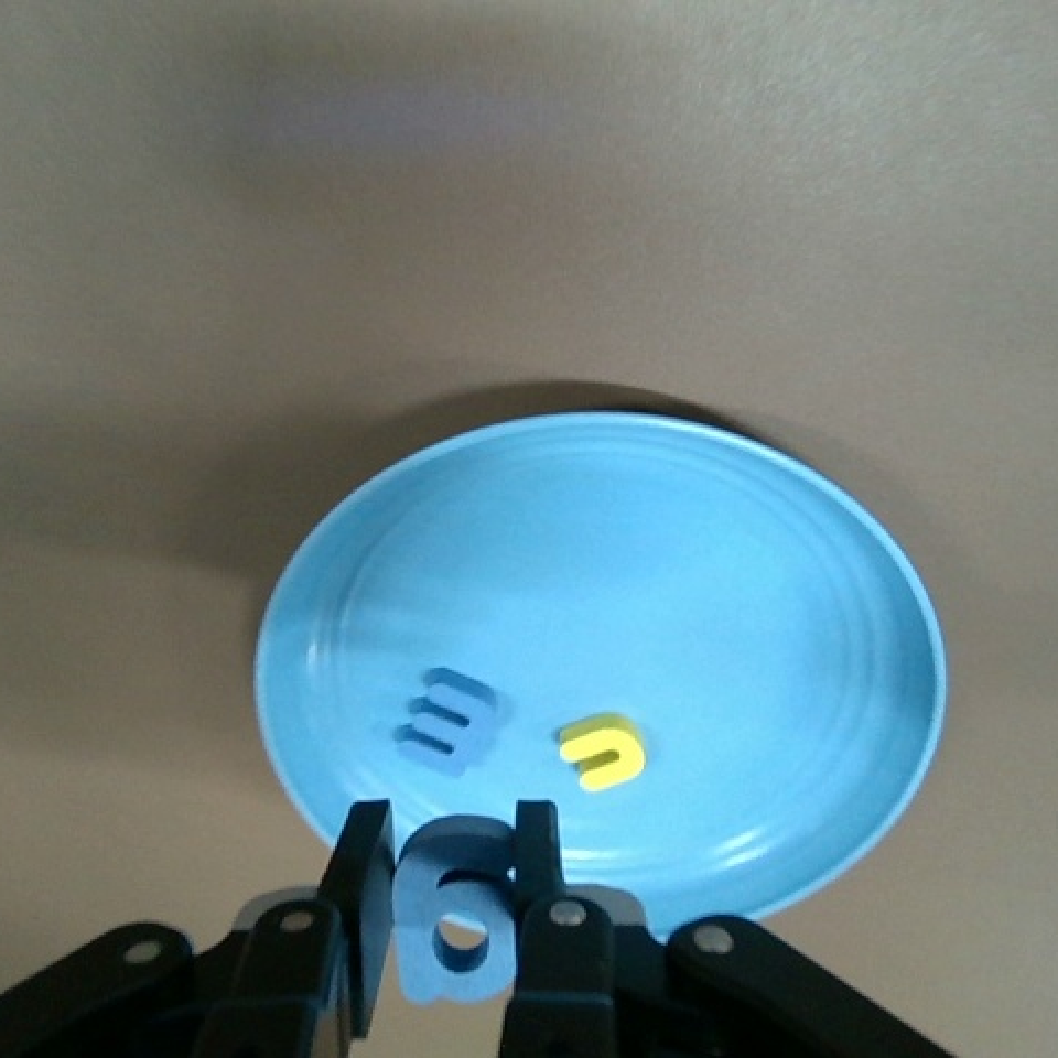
Operator: With two side-by-side cameras at this spot, which would have the bigger pixel offset between views: the blue letter located at (457, 893) or the yellow letter located at (598, 757)?
Robot: The blue letter
Operator: Splitting the photo down the middle, which half would be safe to throw away if the part of the blue plate located at (726, 574) is needed, right or left?
Robot: Left
